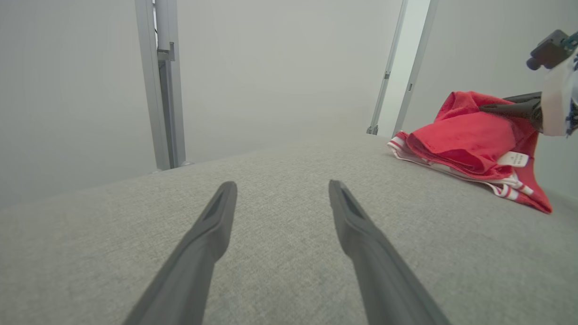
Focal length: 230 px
What's the distance to the spot at column 391, row 159 from the camera position? Use cm. No need to be exact. Spell it out.
Answer:
thirty-six centimetres
I need to know: is the spot at column 340, row 151 over 30 centimetres from the camera?
Answer:
yes
Which has the larger distance to the camera, the spot at column 450, row 180 or the spot at column 134, row 38?
Answer:
the spot at column 134, row 38
If you measured straight from the spot at column 134, row 38 to the spot at column 52, row 153 with a ruler, what would you get? Use cm. No need to be exact. Spell it out.
Answer:
twenty-four centimetres
